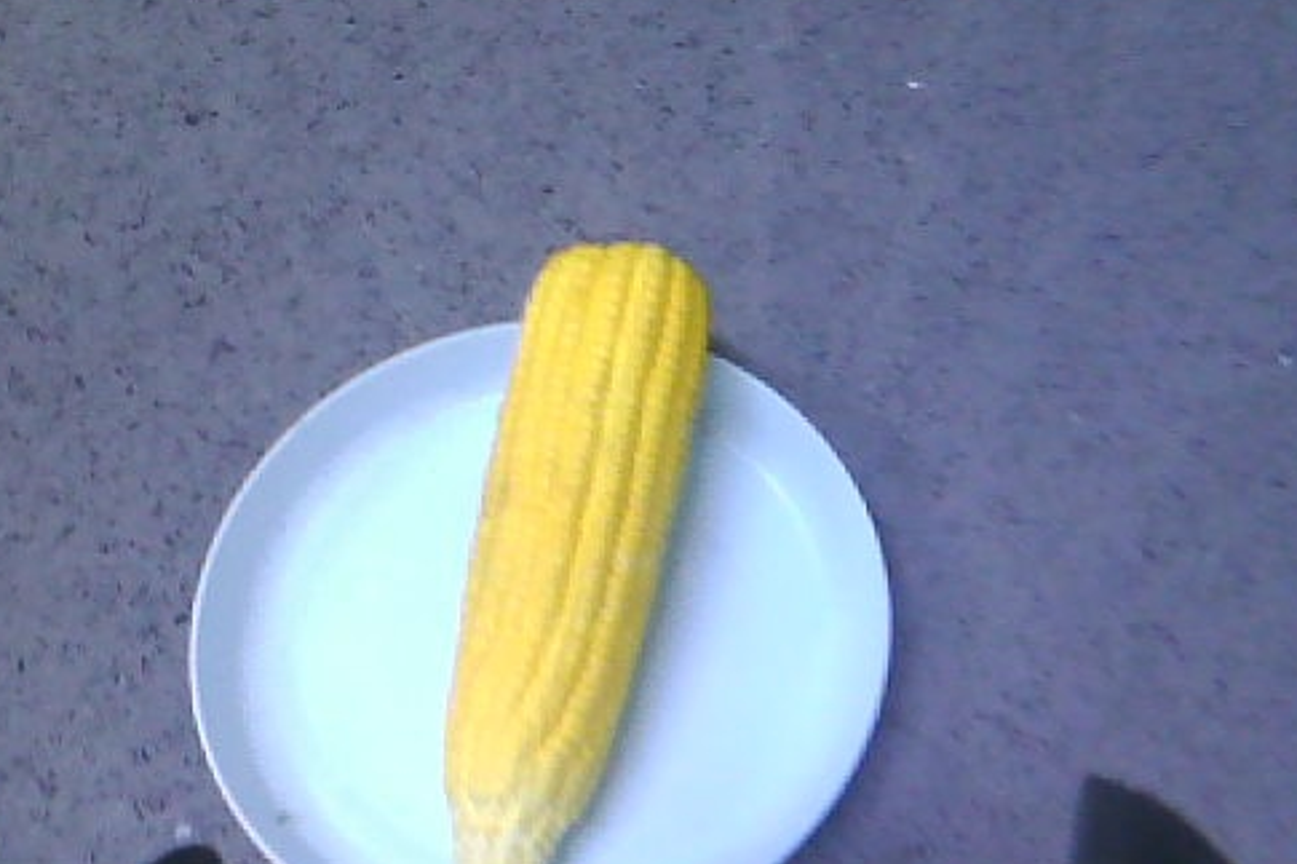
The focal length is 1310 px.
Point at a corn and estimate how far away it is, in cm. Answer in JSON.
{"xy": [605, 389], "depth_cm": 32.5}
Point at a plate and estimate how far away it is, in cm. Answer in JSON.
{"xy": [324, 613], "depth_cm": 36.1}
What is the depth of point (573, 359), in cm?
32.7
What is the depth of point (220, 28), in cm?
45.2
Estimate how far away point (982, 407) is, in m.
0.39
